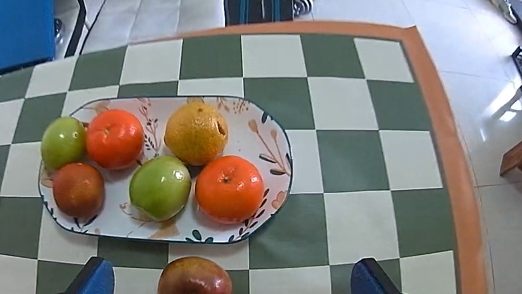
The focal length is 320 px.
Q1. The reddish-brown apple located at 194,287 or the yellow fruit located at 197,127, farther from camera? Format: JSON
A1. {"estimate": "yellow fruit"}

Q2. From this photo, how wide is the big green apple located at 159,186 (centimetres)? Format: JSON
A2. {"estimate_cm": 5}

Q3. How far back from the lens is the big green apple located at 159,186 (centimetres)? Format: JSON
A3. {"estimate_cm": 28}

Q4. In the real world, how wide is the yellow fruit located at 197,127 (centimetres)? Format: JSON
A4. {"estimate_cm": 6}

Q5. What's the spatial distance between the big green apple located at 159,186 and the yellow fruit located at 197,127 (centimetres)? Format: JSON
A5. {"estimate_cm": 6}

